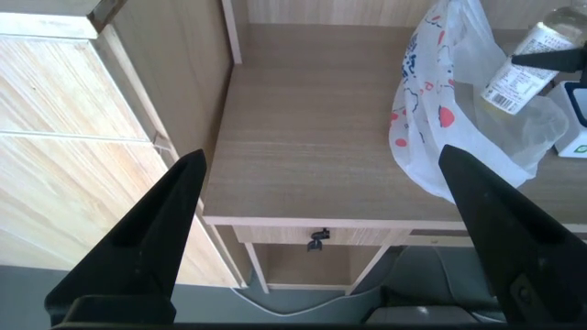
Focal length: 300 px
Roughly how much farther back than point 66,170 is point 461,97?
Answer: The additional distance from the camera to point 461,97, beyond point 66,170, is 12.1 cm.
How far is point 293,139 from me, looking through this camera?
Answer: The z-distance from the camera to point 293,139 is 49.1 cm.
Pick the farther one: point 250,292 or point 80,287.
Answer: Of point 250,292 and point 80,287, the one with the larger depth is point 250,292.
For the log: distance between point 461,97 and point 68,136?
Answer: Measured in 3D, the distance from point 461,97 to point 68,136 is 59.9 cm.
